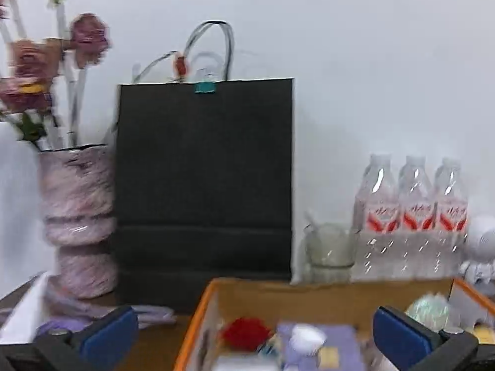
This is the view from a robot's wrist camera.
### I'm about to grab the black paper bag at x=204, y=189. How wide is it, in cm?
That'd be about 24.8 centimetres.

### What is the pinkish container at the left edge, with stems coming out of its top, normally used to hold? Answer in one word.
Flowers

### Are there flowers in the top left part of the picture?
Yes, there are pinkish flowers at the top left.

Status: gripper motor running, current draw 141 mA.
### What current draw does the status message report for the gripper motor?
The status message reports a current draw of 141 mA.

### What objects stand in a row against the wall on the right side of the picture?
They are three clear plastic bottles with red and white labels.

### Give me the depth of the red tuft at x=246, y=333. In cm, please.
That's 40.9 centimetres.

